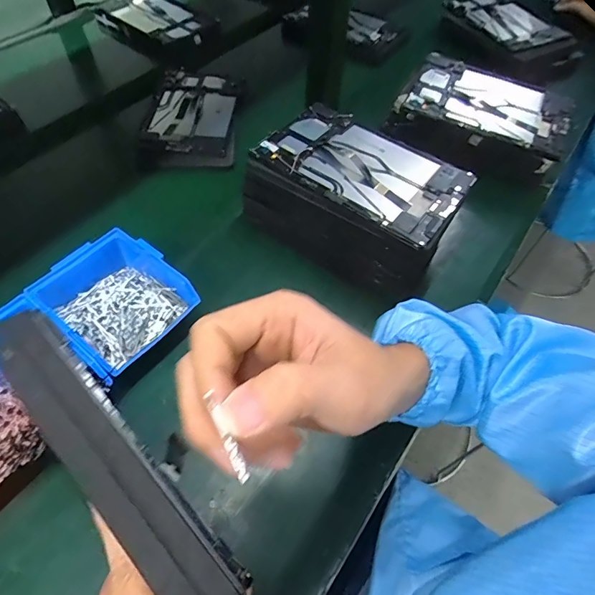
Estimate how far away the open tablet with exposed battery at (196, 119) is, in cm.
73.5
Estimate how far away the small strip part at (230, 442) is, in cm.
16.2
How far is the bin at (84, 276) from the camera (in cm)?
47.2
